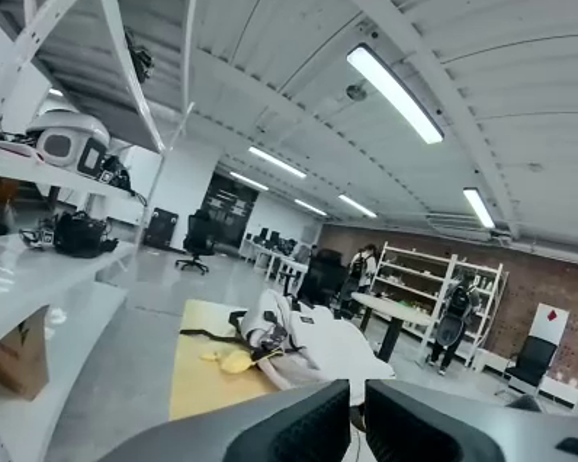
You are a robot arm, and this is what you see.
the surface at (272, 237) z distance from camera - 5.43 m
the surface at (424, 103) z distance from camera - 1.96 m
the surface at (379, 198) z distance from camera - 4.90 m
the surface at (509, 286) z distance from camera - 2.76 m
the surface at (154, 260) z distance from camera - 3.97 m
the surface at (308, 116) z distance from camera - 3.18 m
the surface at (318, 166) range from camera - 4.81 m
